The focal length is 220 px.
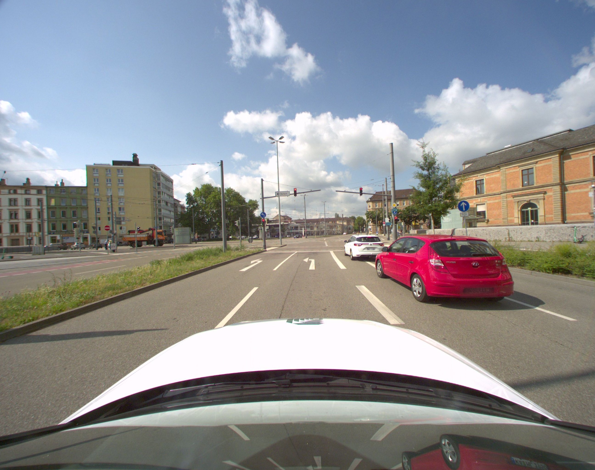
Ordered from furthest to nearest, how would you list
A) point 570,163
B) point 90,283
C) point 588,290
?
point 570,163 > point 90,283 > point 588,290

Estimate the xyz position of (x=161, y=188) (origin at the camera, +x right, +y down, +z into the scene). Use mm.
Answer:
(-44740, -14170, 71171)

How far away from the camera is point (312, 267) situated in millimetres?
10153

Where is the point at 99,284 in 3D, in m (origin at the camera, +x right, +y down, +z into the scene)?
(-6.07, 1.52, 6.68)

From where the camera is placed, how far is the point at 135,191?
64558mm

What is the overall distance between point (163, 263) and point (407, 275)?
1076 cm

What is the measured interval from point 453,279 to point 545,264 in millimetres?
5946

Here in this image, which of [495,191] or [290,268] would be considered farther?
[495,191]

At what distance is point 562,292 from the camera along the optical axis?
5301 mm

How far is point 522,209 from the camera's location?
106 feet

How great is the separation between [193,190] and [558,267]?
86483 mm

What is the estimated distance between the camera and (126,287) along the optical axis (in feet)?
20.0

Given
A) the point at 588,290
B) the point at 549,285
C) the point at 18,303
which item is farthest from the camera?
the point at 549,285

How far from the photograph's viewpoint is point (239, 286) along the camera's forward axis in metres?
6.51

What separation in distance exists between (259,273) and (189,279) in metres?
2.43

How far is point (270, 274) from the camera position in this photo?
8.40 m

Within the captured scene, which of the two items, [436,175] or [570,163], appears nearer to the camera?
[436,175]

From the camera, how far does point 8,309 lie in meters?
4.67

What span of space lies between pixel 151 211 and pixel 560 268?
7972 centimetres

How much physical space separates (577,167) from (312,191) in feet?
112

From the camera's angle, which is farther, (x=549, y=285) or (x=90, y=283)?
(x=90, y=283)

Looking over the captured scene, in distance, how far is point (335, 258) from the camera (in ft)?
45.0

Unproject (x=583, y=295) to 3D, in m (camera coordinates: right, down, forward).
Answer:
(6.48, 1.39, 5.11)
